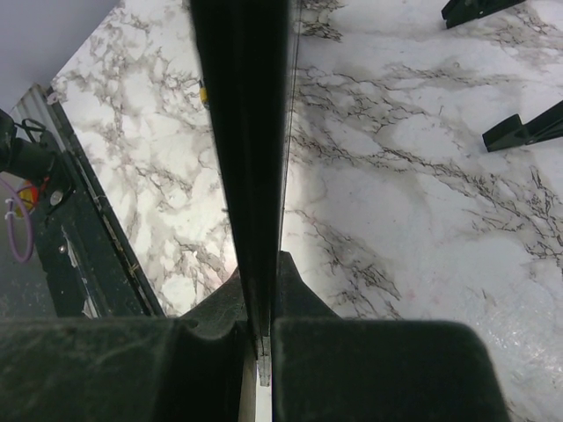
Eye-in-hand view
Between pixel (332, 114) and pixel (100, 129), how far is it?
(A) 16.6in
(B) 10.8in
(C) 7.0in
A
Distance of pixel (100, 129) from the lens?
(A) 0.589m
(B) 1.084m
A
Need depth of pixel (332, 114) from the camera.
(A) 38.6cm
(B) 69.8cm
A
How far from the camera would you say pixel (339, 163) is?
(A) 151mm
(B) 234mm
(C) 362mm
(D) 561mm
C
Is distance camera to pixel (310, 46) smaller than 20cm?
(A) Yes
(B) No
B
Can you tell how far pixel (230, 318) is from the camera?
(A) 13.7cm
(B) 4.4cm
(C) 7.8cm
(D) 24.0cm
C
